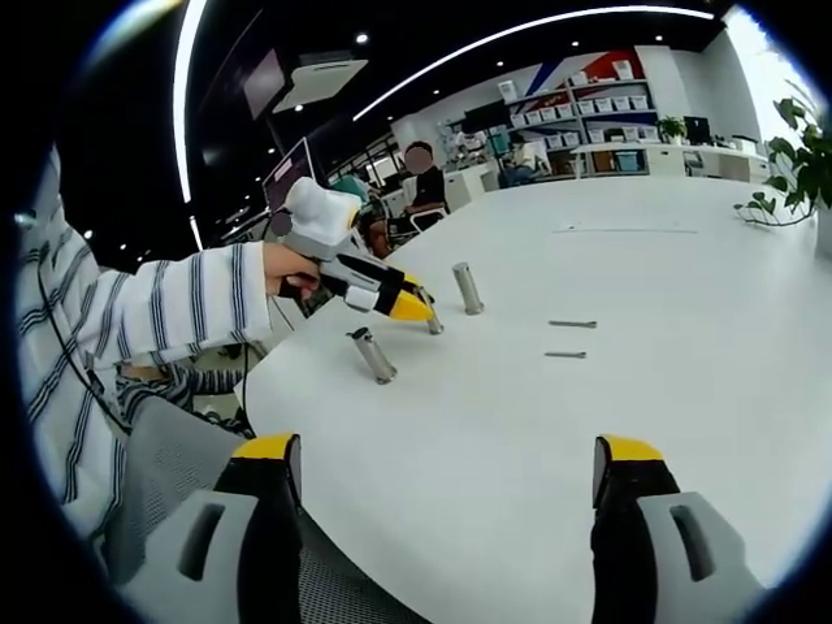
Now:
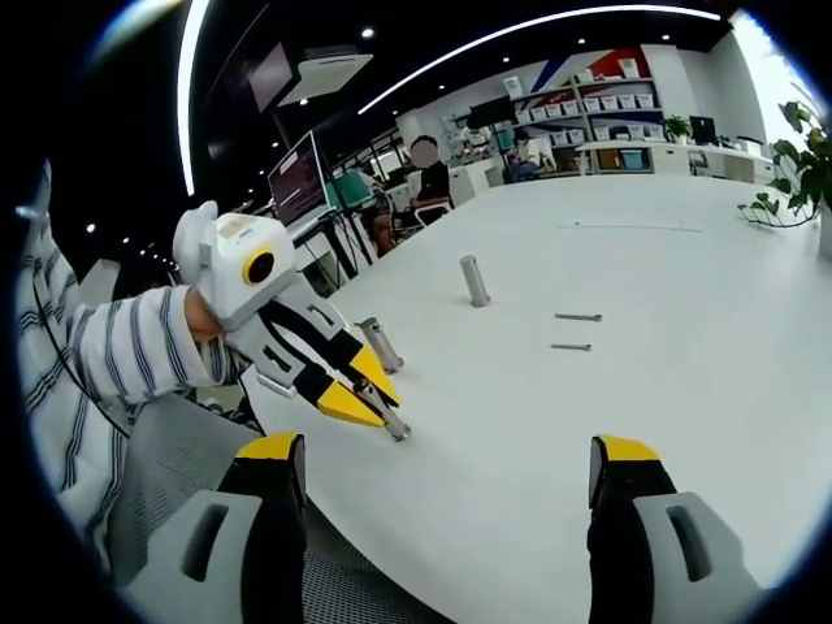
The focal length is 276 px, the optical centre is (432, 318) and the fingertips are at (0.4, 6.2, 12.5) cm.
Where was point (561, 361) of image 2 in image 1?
[555, 368]
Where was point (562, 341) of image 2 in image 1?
[556, 348]
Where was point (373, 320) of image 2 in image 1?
[365, 330]
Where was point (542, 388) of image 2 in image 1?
[535, 396]
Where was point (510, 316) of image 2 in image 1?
[504, 323]
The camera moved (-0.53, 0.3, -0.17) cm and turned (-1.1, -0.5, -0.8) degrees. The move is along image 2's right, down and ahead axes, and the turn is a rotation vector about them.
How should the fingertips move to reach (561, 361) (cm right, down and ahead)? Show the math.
In image 1: (555, 368)
Lens distortion: small
Without the rotation = (555, 368) rotated by (1.1, 0.5, 0.8) degrees = (557, 364)
Parallax in x = 557 - 561 = -4 px, too small to triangulate
Estimated depth ≈ 22.7 cm
Right of the camera ≈ 11.6 cm
Down from the camera ≈ 3.9 cm
From the fingertips = (right, down, depth) - fingertips = (11.6, 3.9, 22.7) - (0.4, 6.2, 12.5) = (11.2, -2.3, 10.2) cm
Would closing now pinch that exact spot? no
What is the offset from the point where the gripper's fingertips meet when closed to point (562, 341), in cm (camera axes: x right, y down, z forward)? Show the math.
In image 1: (556, 348)
Lens distortion: small
Without the rotation = (556, 348) rotated by (1.1, 0.5, 0.8) degrees = (558, 345)
Parallax in x = 558 - 562 = -4 px, too small to triangulate
Estimated depth ≈ 24.5 cm
Right of the camera ≈ 12.5 cm
Down from the camera ≈ 2.2 cm
From the fingertips = (right, down, depth) - fingertips = (12.5, 2.2, 24.5) - (0.4, 6.2, 12.5) = (12.1, -4.0, 12.0) cm
Would closing now pinch that exact spot? no
